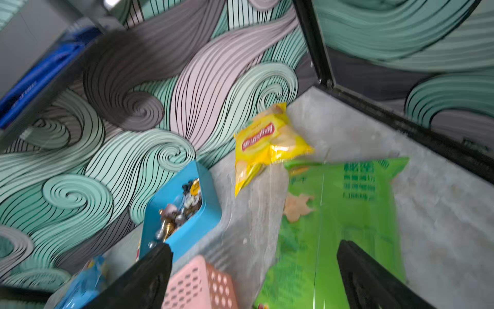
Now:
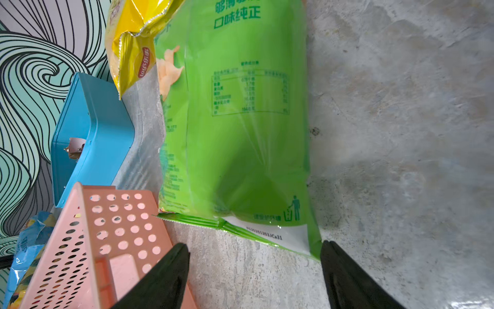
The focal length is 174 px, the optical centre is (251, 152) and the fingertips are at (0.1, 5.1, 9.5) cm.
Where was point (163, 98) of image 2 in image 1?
[290, 219]
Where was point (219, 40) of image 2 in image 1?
[347, 205]
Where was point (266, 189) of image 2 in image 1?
out of view
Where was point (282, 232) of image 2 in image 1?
out of view
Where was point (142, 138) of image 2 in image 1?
[228, 224]
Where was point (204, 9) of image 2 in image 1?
[335, 183]
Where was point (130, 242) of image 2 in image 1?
out of view
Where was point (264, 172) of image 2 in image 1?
out of view
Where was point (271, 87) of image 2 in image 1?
[385, 249]
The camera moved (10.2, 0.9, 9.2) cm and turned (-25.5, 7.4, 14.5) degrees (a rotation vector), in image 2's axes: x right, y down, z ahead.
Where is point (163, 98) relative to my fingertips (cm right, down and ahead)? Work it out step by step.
Match in image 1: (290, 219)
Lens distortion: small
Corrected for the turn = (290, 219) rotated by (25.5, -7.4, -14.5) degrees = (270, 131)
Disparity in x = 270 - 163 = 107 px
Pixels from centre = 270 - 251 = 19 px
Depth = (focal length * move right - pixels from centre * move ahead) / disparity = (174 * 10.2 - 19 * 9.2) / 107 = (1774.8 - 174.8) / 107 = 1600 / 107 = 15.0 cm
Right of the camera: about -7.6 cm
Down from the camera: about -4.4 cm
From the fingertips = (right, down, depth) - fingertips = (-7.6, -4.4, 15.0) - (0.1, 5.1, 9.5) = (-7.7, -9.5, 5.5) cm
Would the fingertips close on that exact spot? no
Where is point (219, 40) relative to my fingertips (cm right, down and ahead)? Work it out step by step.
Match in image 1: (347, 205)
Lens distortion: small
Corrected for the turn = (347, 205) rotated by (25.5, -7.4, -14.5) degrees = (319, 104)
Disparity in x = 319 - 219 = 100 px
Pixels from centre = 319 - 251 = 68 px
Depth = (focal length * move right - pixels from centre * move ahead) / disparity = (174 * 10.2 - 68 * 9.2) / 100 = (1774.8 - 625.6) / 100 = 1149.2 / 100 = 11.5 cm
Right of the camera: about -2.1 cm
Down from the camera: about -7.0 cm
From the fingertips = (right, down, depth) - fingertips = (-2.1, -7.0, 11.5) - (0.1, 5.1, 9.5) = (-2.2, -12.1, 2.0) cm
Would the fingertips close on that exact spot? no
